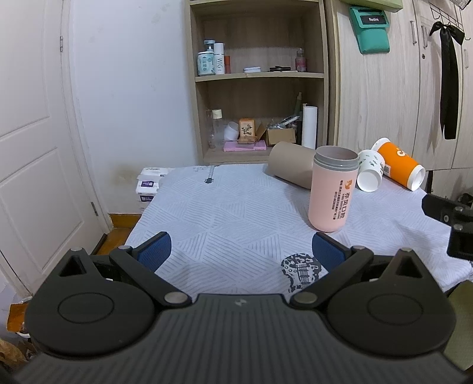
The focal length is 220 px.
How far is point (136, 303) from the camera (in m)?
0.053
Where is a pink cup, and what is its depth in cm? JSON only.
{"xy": [331, 189], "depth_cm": 26.0}
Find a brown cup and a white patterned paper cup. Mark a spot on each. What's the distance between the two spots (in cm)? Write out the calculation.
Brown cup: pixel (291, 168), depth ≈ 41.1 cm
White patterned paper cup: pixel (369, 173), depth ≈ 37.7 cm
Gap across the image ≈ 15.6 cm
Depth gap = 41.1 - 37.7 = 3.4 cm
Distance = √(gap across the image² + depth gap²) = √(15.6² + 3.4²) = 16.0 cm
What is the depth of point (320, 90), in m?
0.738
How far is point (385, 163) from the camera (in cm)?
42.4
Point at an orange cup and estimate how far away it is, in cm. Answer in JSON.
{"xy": [399, 167], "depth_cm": 39.1}
